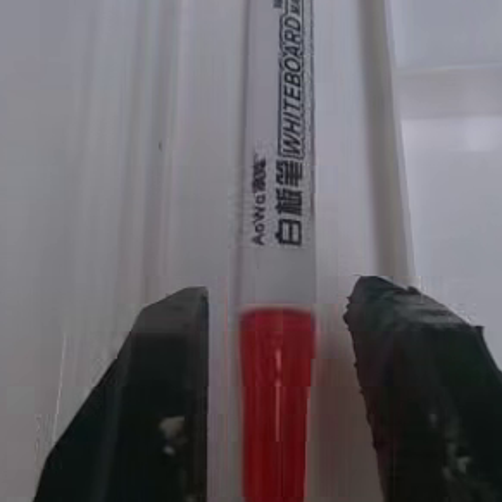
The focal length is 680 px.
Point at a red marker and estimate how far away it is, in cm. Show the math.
Pixel: (280, 226)
Endpoints: (245, 202), (313, 202)
Size in the image = 313 - 245 = 68 px
Physical size ≈ 1.3 cm
Depth = focal length × physical size / size in the image = 680 × 1.3 / 68 = 13.0 cm
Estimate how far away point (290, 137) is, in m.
0.137
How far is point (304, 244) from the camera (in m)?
0.128
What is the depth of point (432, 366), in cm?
7.2
